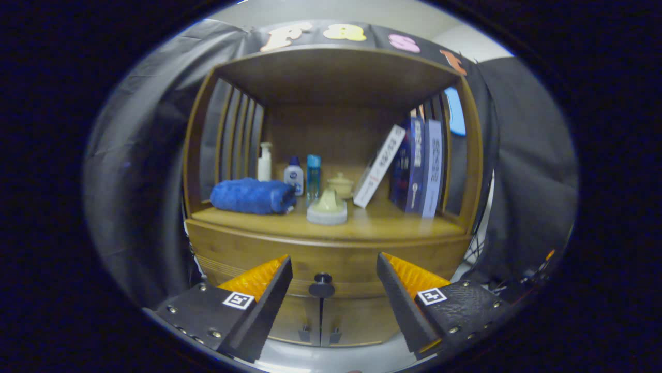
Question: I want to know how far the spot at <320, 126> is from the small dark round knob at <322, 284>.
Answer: 21.4 inches

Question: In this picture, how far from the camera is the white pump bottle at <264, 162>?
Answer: 19.2 inches

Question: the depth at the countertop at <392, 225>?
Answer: 11.5 inches

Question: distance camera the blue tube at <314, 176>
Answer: 19.5 inches

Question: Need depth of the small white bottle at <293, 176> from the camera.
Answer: 20.0 inches

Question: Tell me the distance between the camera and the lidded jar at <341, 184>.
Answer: 18.5 inches

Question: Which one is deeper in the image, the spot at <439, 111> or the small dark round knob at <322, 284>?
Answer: The spot at <439, 111>

